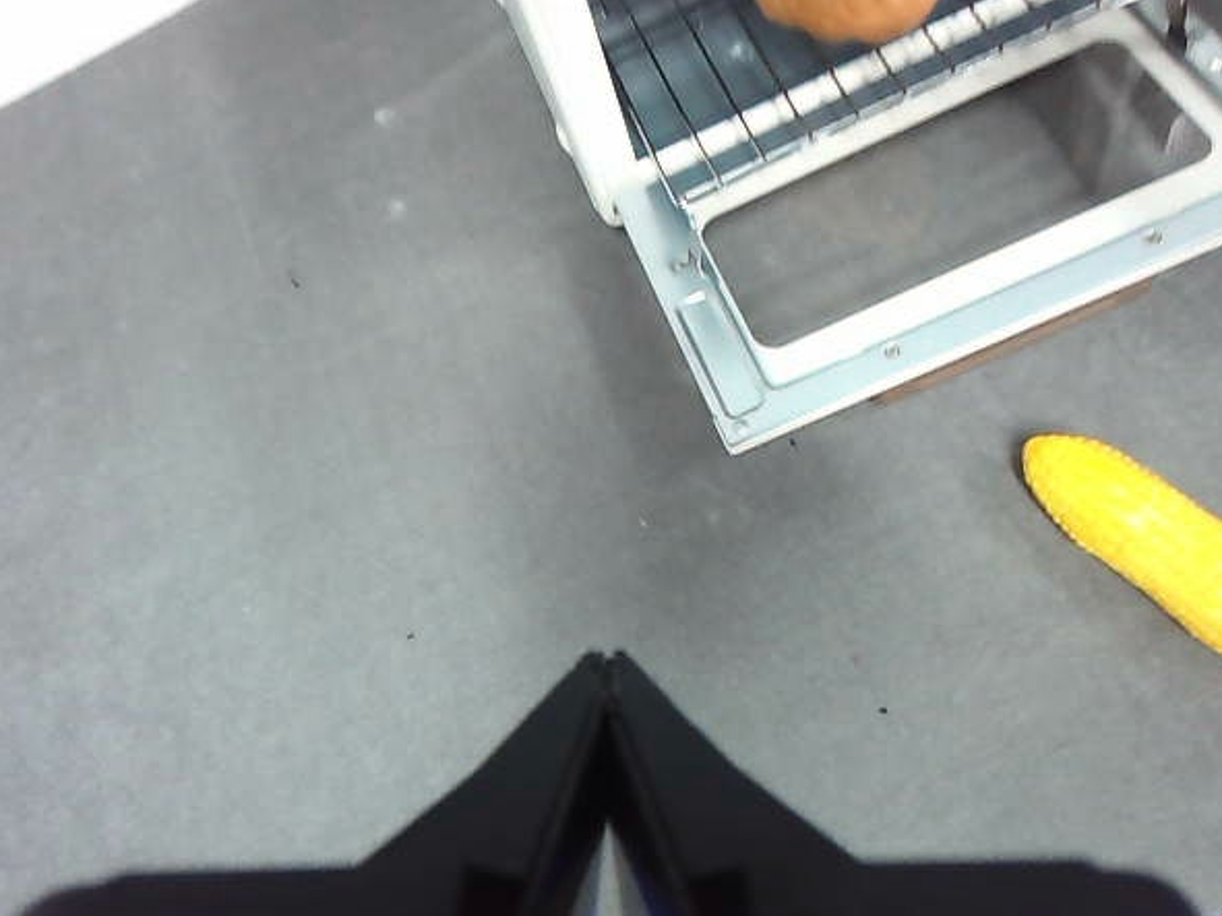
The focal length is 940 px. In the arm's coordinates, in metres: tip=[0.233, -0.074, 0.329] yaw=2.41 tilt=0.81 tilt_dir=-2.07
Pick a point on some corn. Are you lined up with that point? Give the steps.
Corn: pixel (1189, 559)
Spot straight below the gripper: (787, 860)
Error right in the picture ≈ 0.169 m
Error up in the picture ≈ 0.105 m
Picture right, in the arm's axes = (cos(yaw), sin(yaw)) = (cos(2.41), sin(2.41)) = (-0.744, 0.668)
Picture up, in the arm's axes = (-sin(yaw), cos(yaw)) = (-0.668, -0.744)
Move = error right * picture right + error up * picture up = 0.169 * (-0.744, 0.668) + 0.105 * (-0.668, -0.744) = (-0.196, 0.035) m
Goal = tip + move = (0.233, -0.074) + (-0.196, 0.035) = (0.037, -0.039) m
Distance to move = sqrt((-0.196)^2 + 0.035^2) = 0.199 m
Lined up (within 0.02 m)? 0.199 >= 0.02, so no
